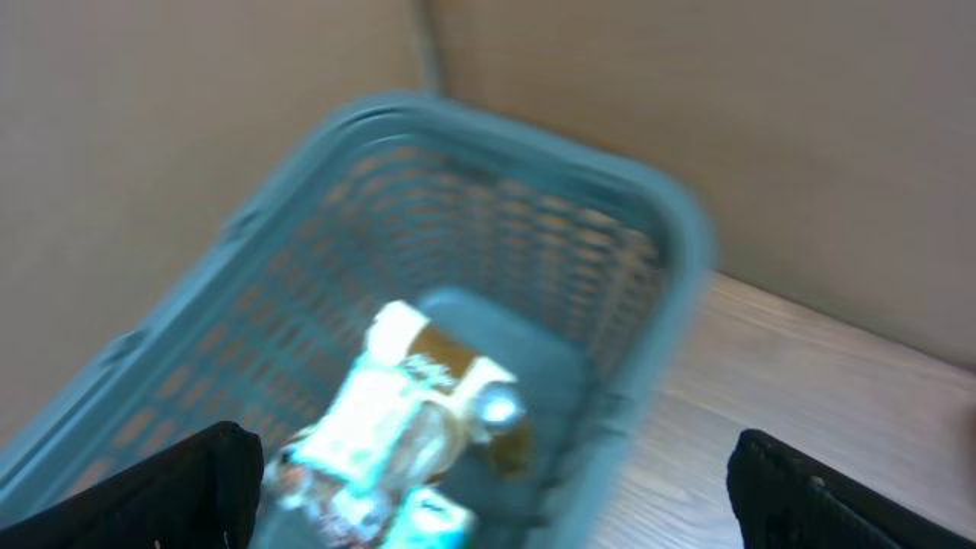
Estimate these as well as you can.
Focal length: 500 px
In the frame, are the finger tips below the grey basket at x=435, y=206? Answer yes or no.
Yes
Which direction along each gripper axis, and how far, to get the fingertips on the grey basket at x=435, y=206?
Left 0.052 meters, down 0.075 meters and forward 0.378 meters
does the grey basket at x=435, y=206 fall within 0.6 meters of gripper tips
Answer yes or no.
Yes
